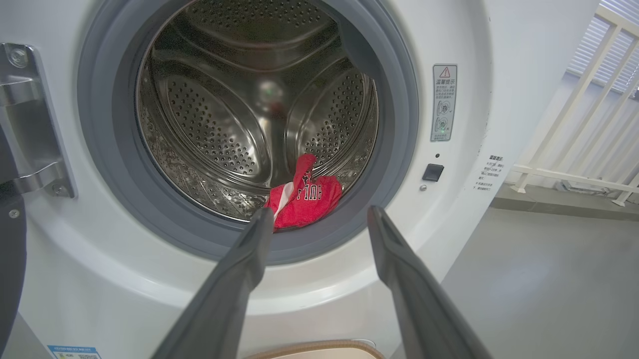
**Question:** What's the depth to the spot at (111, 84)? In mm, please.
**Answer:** 198 mm

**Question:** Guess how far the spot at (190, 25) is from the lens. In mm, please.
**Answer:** 464 mm

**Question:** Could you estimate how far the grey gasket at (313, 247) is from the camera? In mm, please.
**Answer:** 332 mm

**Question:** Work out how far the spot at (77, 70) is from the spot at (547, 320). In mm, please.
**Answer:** 1211 mm

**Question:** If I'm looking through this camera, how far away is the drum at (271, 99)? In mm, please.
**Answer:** 568 mm

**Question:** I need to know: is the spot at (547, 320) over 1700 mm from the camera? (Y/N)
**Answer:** N

